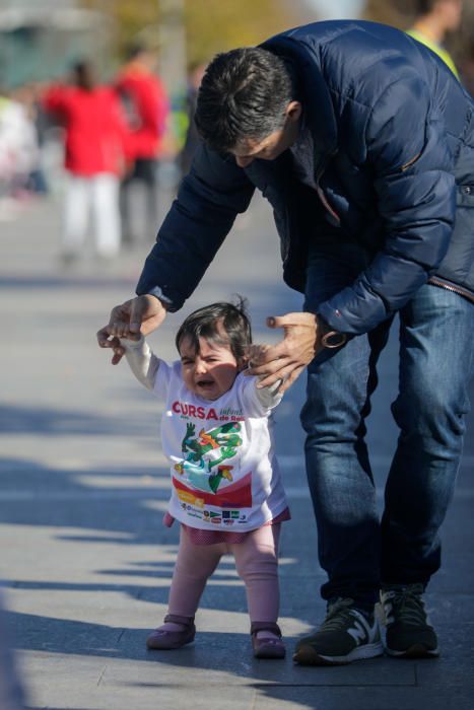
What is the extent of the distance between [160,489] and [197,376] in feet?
7.92

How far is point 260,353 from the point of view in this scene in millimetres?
4055

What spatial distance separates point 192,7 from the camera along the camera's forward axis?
69.2 meters

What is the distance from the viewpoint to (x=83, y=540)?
592 cm

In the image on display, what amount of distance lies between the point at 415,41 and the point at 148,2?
207ft

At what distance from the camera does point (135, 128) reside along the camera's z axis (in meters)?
18.0

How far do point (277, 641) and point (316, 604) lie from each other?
0.58 meters

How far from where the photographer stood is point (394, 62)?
401 cm

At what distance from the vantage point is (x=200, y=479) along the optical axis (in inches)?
173

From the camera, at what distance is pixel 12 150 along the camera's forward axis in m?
30.6

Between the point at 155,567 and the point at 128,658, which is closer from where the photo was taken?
the point at 128,658

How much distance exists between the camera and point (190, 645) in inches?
179

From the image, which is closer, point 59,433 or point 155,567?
point 155,567

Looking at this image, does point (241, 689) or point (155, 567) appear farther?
point (155, 567)

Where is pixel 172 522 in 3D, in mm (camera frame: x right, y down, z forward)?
(-181, 468, 4621)

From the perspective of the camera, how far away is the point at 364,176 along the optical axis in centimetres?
403

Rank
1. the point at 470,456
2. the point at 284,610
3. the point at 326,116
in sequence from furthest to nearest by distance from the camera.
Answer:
the point at 470,456 > the point at 284,610 > the point at 326,116

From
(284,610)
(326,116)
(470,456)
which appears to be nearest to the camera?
(326,116)

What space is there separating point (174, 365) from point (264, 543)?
547 millimetres

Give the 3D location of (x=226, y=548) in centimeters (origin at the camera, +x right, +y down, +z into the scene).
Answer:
(-3, 53, 451)

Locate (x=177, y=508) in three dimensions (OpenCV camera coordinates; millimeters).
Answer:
(-163, 420, 4523)

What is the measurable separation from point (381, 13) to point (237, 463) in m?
72.1

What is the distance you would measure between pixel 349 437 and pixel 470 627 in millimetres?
694
